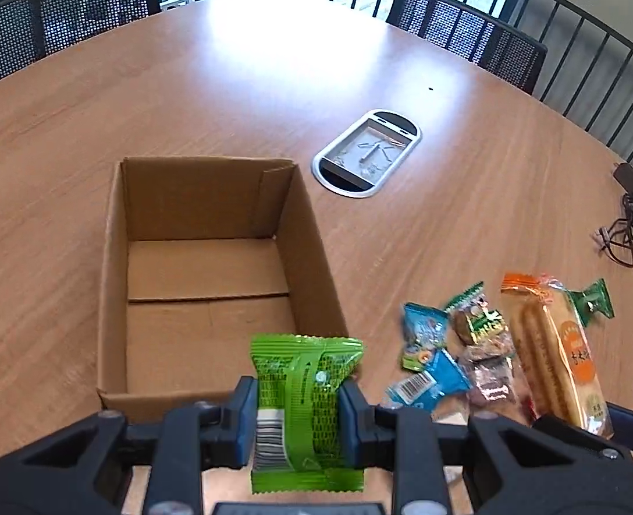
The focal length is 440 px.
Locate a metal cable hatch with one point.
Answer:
(367, 151)

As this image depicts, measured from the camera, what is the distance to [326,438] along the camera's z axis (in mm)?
136

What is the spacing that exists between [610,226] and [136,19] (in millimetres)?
1045

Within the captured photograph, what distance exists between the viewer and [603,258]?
1.852ft

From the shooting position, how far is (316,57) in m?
0.746

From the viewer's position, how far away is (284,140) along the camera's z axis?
549 mm

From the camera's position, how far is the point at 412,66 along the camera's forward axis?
0.823m

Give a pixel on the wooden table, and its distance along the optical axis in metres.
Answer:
(245, 69), 0.661 metres

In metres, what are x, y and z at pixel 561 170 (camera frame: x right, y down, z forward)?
(0.453, -0.165, 0.702)

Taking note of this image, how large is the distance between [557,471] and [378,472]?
26.6 centimetres

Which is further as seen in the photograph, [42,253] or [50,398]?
[42,253]

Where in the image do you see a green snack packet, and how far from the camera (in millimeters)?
[303, 401], 141 millimeters

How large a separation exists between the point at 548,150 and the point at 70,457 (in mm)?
874

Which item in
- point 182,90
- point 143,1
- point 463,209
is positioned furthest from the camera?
point 143,1

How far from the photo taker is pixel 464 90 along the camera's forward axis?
2.664ft

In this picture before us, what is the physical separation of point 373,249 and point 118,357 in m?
0.281

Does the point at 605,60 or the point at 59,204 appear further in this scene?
the point at 605,60

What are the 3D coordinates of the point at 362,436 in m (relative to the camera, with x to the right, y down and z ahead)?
(0.012, 0.045, 0.104)

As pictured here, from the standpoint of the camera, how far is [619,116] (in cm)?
138.5

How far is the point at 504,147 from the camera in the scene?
69.1 cm

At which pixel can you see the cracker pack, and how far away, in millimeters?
(559,355), 169 millimeters
